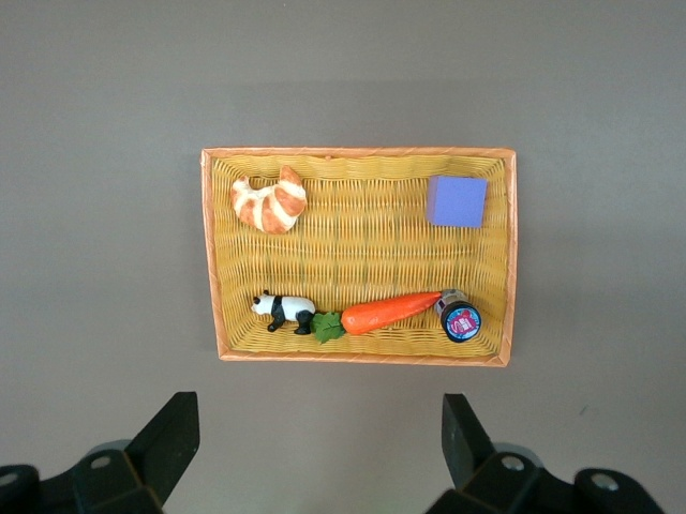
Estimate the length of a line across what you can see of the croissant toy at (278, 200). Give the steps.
Actual span ≈ 9.5 cm
Edge pixels: (236, 213), (304, 193)
Apparent span = √((304 - 236)² + (213 - 193)²) = 71 px
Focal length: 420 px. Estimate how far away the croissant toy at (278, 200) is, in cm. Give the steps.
Depth = focal length · actual span / apparent span = 420 · 9.5 / 71 = 56.2 cm
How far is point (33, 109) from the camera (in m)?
0.581
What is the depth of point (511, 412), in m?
0.627
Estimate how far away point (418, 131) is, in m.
0.564
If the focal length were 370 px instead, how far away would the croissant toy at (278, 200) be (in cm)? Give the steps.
Depth = focal length · actual span / apparent span = 370 · 9.5 / 71 = 49.5 cm
